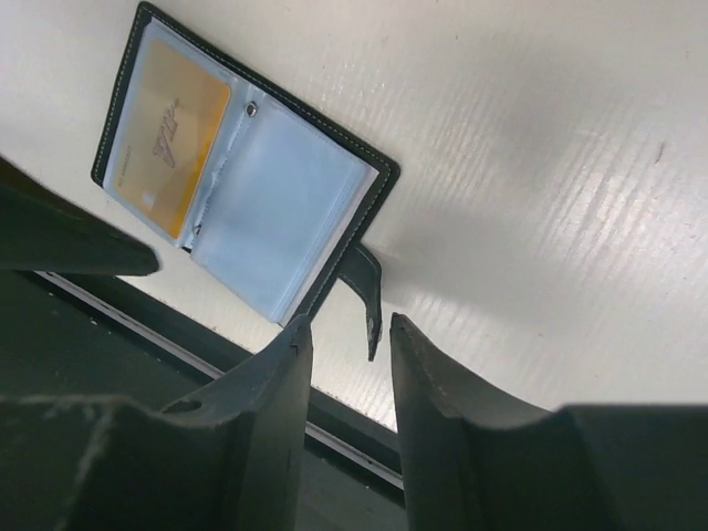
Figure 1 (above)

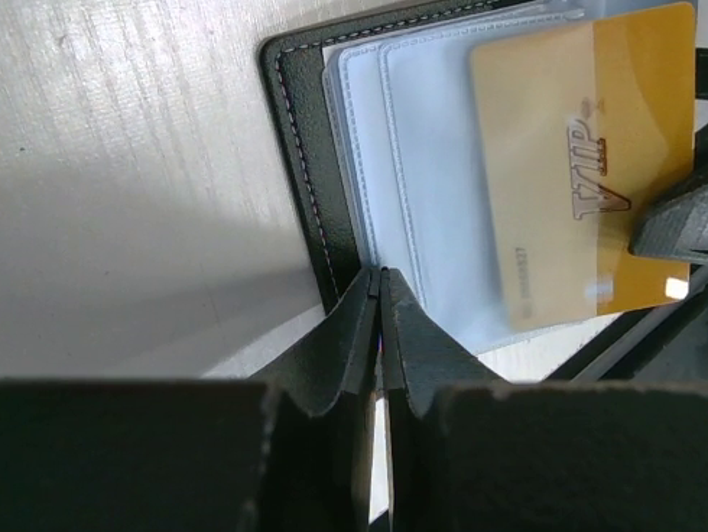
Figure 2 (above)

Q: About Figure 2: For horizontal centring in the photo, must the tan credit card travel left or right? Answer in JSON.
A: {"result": "left"}
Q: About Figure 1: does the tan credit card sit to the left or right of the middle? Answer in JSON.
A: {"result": "left"}
